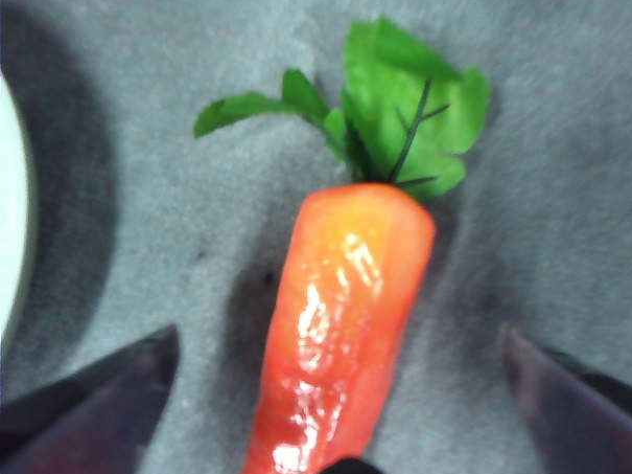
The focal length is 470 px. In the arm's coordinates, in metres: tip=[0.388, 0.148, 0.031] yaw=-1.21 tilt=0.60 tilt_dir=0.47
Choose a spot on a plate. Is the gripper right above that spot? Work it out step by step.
Plate: pixel (17, 183)
Spot straight below the gripper: (342, 336)
Gap right in the image ≈ -0.099 m
Gap up in the image ≈ 0.045 m
Image right, in the arm's axes = (cos(yaw), sin(yaw)) = (cos(-1.21), sin(-1.21)) = (0.353, -0.936)
Image up, in the arm's axes = (-sin(yaw), cos(yaw)) = (0.936, 0.353)
Move = gap right × image right + gap up × image up = -0.099 × (0.353, -0.936) + 0.045 × (0.936, 0.353) = (0.007, 0.109) m
Goal = tip + move = (0.388, 0.148) + (0.007, 0.109) = (0.395, 0.257) m
Length of the move = √(0.007² + 0.109²) = 0.109 m
Lined up (within 0.02 m)? 0.109 ≥ 0.02, so no
